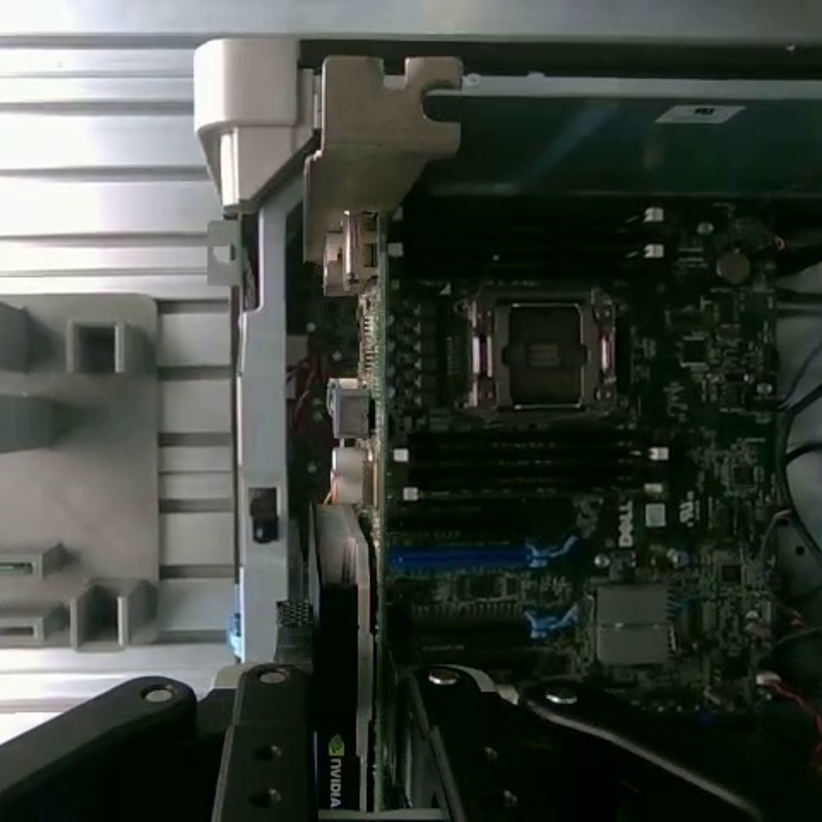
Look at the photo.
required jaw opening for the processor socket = 8 centimetres
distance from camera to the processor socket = 39 centimetres
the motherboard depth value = 39 centimetres
